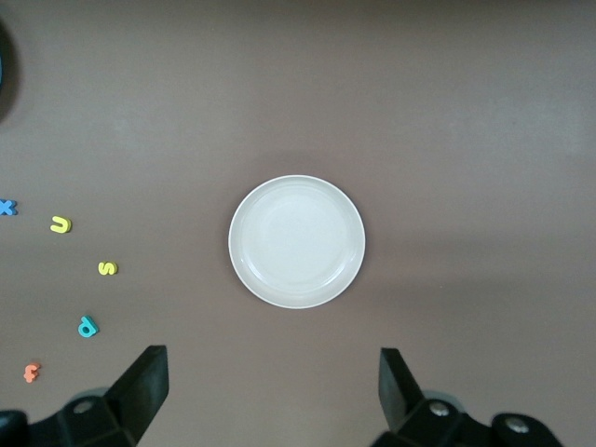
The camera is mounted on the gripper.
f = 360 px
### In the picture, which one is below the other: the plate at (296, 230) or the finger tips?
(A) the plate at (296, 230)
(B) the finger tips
B

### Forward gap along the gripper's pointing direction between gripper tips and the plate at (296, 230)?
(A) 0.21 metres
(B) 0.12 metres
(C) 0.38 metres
C

